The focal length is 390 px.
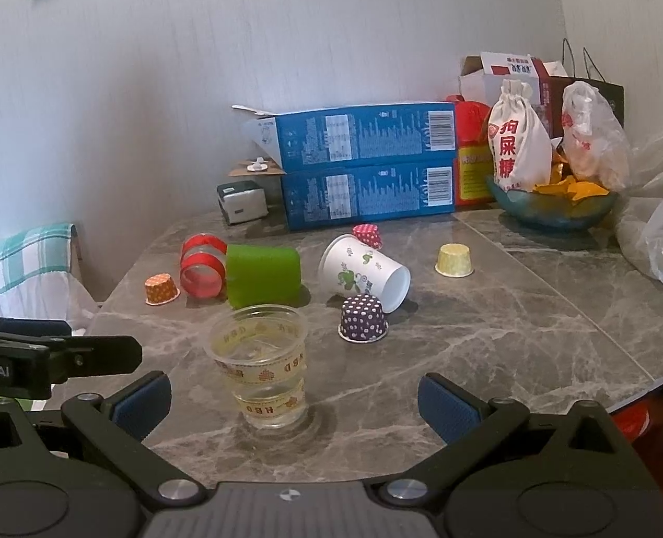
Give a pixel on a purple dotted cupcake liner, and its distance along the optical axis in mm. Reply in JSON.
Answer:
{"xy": [364, 319], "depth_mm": 356}

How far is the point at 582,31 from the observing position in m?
0.737

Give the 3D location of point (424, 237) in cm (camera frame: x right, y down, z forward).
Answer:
(14.3, -4.8, 58.5)

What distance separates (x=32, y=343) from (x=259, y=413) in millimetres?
174

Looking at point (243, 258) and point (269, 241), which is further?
point (269, 241)

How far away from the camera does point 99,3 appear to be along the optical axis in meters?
0.637

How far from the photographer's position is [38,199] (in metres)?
0.794

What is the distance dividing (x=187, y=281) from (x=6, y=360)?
1.207ft

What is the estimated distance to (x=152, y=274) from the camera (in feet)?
1.877

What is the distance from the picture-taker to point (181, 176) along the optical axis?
0.844m

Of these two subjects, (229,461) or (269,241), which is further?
(269,241)

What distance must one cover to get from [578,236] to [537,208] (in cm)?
9.6

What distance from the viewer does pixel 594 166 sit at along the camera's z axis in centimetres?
47.4

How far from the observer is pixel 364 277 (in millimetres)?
386

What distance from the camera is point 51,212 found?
0.815 metres

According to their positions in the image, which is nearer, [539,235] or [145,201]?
[539,235]

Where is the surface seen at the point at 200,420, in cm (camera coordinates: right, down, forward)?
(-10.3, 12.1, 28.0)

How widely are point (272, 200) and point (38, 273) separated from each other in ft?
1.967
